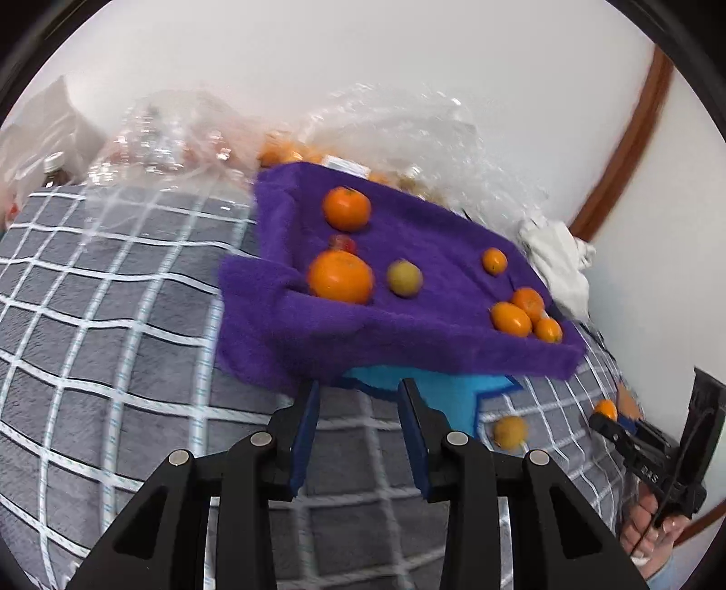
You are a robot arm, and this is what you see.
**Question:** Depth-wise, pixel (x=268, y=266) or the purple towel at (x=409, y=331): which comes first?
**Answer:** Pixel (x=268, y=266).

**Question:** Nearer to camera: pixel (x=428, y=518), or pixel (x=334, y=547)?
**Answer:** Pixel (x=334, y=547).

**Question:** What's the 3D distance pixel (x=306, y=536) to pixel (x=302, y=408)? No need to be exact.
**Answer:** Approximately 58 mm.

